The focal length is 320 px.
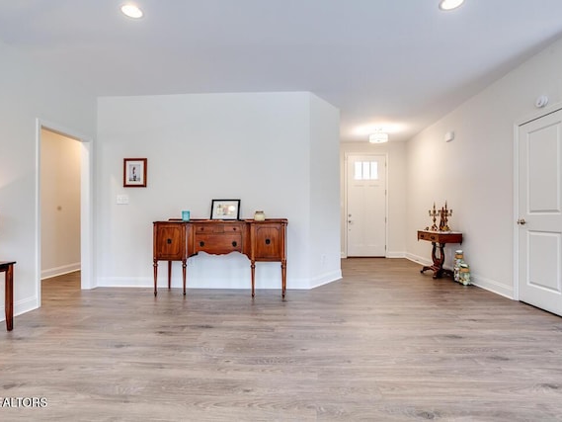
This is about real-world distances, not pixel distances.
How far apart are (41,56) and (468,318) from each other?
15.6ft

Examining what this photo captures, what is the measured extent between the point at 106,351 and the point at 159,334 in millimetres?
408

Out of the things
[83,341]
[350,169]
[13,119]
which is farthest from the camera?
[350,169]

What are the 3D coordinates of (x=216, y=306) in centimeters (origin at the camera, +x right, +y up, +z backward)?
(-66, -98, -329)

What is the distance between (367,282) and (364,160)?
3.49 meters

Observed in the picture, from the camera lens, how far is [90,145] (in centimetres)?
412

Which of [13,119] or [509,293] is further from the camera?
[509,293]

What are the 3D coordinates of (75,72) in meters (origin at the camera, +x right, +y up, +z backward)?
(-2.28, 1.54, -3.53)

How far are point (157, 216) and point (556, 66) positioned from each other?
4.55 metres

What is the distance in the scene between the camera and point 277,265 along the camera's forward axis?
4.16m

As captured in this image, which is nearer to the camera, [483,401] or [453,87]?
[483,401]

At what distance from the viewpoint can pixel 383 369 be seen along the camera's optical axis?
1.96 metres

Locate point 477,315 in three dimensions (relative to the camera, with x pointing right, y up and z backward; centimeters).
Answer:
(181, -96, -303)

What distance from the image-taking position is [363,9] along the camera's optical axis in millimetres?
2484

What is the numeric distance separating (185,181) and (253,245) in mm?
1333

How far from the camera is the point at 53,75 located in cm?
348

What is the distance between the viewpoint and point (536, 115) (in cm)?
327

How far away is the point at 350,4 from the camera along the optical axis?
95.5 inches

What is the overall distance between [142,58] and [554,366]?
13.5 ft

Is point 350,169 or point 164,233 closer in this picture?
point 164,233

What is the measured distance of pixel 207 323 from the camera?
2.76 meters

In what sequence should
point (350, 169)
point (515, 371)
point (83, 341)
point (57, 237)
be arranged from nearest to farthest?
point (515, 371) → point (83, 341) → point (57, 237) → point (350, 169)

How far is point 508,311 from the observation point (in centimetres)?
316
